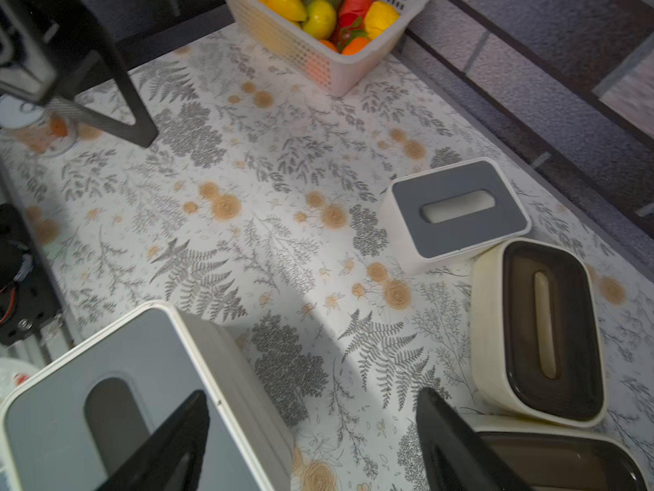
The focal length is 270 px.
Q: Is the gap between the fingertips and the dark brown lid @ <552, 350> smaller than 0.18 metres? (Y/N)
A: N
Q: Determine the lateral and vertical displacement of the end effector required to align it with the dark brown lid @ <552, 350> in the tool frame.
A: 0.279 metres to the right, 0.153 metres down
